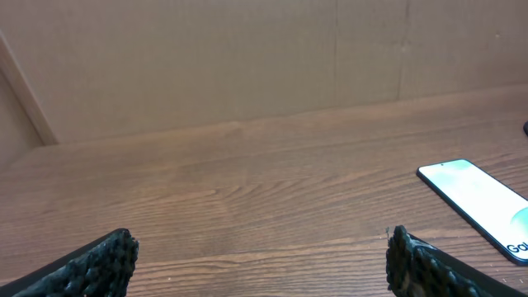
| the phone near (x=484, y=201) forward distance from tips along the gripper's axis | 0.181 meters |
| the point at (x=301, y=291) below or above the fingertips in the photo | below |
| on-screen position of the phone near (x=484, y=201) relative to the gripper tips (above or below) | above |
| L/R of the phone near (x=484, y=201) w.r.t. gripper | right |
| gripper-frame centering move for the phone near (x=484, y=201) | right: 0.257 meters, then down: 0.119 meters |
